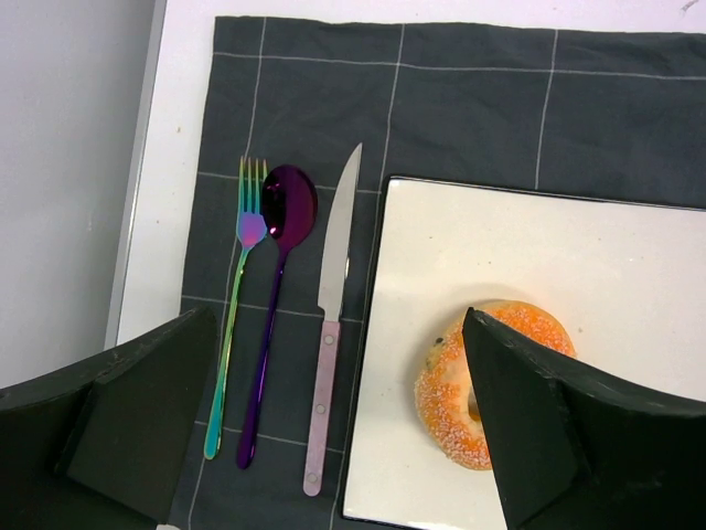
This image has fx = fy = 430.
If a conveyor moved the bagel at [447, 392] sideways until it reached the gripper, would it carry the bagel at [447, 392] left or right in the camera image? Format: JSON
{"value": "left"}
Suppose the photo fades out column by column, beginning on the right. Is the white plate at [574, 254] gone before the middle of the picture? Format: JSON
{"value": "yes"}
